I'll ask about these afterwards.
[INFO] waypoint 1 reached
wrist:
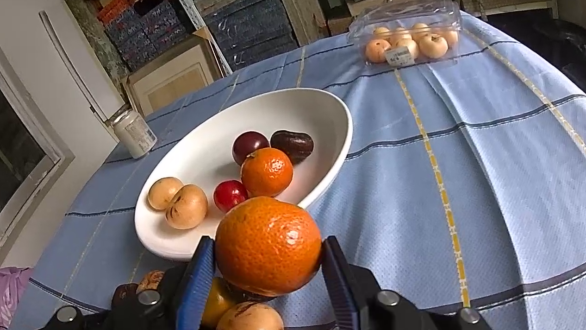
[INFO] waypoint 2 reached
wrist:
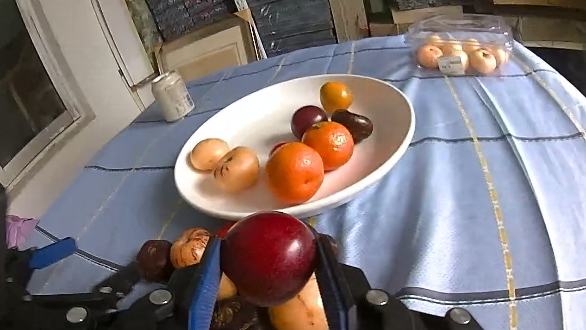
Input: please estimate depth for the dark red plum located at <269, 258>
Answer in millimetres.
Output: about 101 mm
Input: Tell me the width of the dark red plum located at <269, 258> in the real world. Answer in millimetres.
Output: about 38 mm
